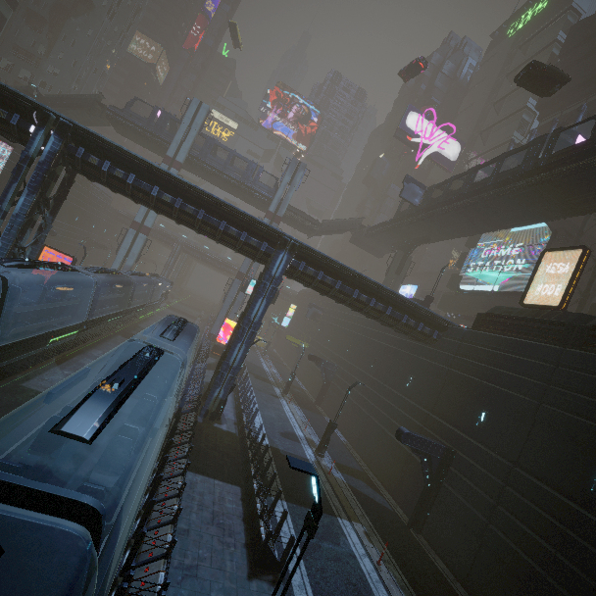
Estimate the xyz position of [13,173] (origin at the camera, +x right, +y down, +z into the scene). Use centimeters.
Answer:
(-1444, -631, 1578)

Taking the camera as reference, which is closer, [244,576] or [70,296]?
[244,576]

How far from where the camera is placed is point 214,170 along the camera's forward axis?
41481mm

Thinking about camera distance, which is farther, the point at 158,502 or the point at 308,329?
the point at 308,329

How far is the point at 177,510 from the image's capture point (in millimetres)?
9205

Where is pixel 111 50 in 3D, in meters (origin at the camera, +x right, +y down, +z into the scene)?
(-36.72, -48.48, 61.95)

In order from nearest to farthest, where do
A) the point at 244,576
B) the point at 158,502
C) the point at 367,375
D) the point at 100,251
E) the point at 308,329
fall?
the point at 244,576, the point at 158,502, the point at 367,375, the point at 308,329, the point at 100,251

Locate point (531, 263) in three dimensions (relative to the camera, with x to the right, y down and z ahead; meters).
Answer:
(22.74, -3.34, 31.02)

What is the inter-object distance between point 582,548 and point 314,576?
31.7ft

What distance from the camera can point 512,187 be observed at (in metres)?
24.0

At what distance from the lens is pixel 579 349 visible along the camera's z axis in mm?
14595

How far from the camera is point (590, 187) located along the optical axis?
799 inches

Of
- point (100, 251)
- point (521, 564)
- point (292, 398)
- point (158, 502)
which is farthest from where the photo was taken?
point (100, 251)

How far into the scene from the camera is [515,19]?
66.8 m

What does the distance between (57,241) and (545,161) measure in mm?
57848

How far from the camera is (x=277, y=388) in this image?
33.8m

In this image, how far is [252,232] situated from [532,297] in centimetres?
2878

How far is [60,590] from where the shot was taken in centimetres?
342

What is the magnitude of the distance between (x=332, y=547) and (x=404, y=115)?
66.4 m

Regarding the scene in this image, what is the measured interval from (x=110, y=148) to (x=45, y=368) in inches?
525

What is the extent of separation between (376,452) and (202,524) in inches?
633

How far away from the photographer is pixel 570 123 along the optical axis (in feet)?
120

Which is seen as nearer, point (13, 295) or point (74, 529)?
point (74, 529)
